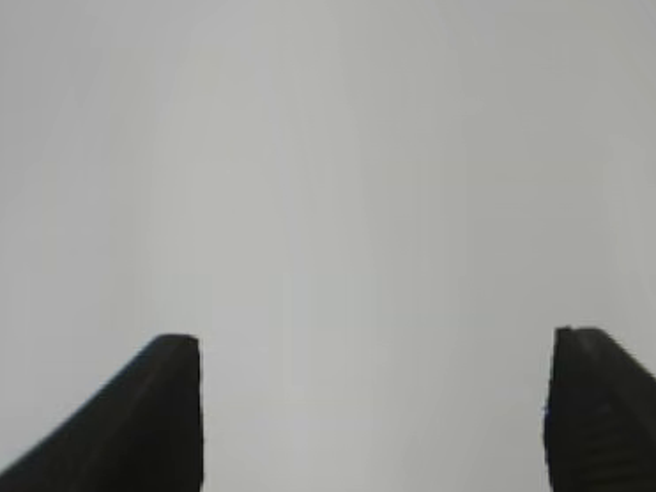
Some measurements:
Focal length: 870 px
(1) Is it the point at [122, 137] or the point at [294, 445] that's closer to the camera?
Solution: the point at [294, 445]
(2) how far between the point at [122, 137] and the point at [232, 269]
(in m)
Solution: about 0.089 m
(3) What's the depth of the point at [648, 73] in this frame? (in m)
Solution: about 0.401 m
